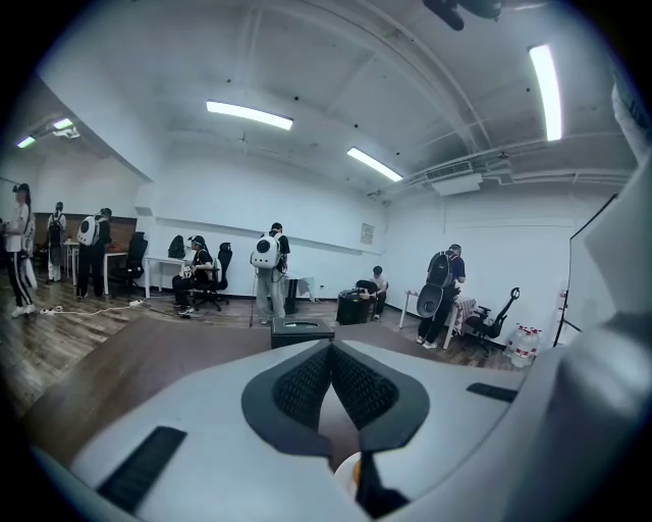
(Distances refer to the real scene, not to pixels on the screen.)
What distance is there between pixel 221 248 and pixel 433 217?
4.945m

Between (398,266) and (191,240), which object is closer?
(191,240)

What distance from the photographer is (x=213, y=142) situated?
2.421 meters

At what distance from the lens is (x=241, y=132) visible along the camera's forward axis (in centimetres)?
234.0

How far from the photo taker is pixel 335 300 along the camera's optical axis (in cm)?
433.4

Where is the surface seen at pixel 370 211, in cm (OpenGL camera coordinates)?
(124.4, 155.5, -451.5)

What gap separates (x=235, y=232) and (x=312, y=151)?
2.543 metres

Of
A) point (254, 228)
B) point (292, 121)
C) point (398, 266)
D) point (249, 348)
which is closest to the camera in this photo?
point (249, 348)

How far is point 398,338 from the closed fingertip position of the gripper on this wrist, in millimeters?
840

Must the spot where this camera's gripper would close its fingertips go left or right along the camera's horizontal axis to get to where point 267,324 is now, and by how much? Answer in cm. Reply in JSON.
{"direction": "left", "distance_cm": 102.8}

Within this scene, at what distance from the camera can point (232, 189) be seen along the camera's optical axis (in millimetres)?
2896

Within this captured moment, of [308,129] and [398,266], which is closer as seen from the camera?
[308,129]

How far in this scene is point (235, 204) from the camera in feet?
9.772

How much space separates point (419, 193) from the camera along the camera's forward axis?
3.807 m

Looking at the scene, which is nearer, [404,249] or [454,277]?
[454,277]

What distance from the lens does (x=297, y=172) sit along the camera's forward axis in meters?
3.472

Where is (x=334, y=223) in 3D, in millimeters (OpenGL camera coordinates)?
(134, 1032, -4055)

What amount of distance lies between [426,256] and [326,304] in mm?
2840

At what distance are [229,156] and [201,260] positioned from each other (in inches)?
96.62

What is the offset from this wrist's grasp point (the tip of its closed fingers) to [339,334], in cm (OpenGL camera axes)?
(4.6, -33.9, -67.5)

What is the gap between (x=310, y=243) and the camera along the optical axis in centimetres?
387.2

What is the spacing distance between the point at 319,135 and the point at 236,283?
3652 millimetres

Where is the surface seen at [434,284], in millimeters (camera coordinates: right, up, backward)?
(1503, -326, -1959)

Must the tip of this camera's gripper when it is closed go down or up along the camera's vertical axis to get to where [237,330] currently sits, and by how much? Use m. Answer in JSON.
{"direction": "down", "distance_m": 0.263}

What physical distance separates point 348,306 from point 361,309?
24.2 cm

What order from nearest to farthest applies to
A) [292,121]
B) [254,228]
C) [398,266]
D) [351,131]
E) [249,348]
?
[249,348]
[292,121]
[351,131]
[254,228]
[398,266]

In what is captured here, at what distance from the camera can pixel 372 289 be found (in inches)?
125.87
